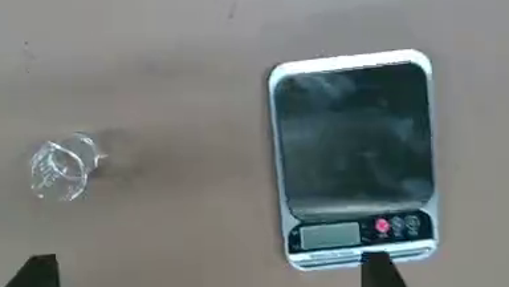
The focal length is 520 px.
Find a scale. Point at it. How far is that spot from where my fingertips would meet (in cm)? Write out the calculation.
Where the fingertips would meet: pixel (214, 255), depth ≈ 15.6 cm
Scale: pixel (351, 116), depth ≈ 46.4 cm
Ahead = object depth − fingertip depth = 46.4 − 15.6 = 30.8 cm
Right of the fingertips ≈ 10.7 cm
Down from the fingertips ≈ -1.8 cm
Total distance = √(ahead² + right² + down²) = √(30.8² + 10.7² + (-1.8)²) = 32.7 cm
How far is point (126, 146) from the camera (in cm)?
48.5
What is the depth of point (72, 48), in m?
0.47
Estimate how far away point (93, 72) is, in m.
0.47
